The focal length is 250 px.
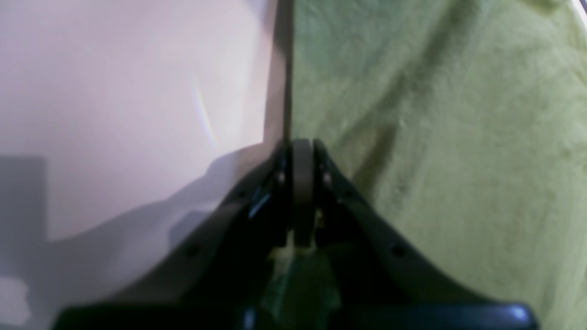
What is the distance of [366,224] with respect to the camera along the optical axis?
7.1 centimetres

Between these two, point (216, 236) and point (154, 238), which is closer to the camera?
point (216, 236)

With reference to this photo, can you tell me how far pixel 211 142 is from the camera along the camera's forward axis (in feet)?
0.352

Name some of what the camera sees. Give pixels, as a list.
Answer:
- shirt (460, 138)

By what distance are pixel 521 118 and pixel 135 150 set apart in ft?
0.885

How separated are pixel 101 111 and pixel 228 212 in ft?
0.208

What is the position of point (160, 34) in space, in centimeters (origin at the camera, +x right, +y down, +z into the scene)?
(-5.2, -5.1, 10.1)

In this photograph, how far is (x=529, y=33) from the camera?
8.03 inches

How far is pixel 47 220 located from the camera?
3.44 inches

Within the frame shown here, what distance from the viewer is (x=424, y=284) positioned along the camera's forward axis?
0.175 feet

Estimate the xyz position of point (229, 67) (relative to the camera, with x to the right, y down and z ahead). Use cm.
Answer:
(-2.7, -4.2, 11.0)

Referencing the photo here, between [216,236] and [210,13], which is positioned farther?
[210,13]

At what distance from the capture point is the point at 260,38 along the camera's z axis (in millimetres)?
115

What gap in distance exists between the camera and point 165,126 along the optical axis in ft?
0.331

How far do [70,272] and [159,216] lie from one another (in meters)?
0.034

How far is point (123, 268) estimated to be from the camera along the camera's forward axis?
0.095 metres

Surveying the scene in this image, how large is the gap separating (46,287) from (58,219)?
0.94 inches
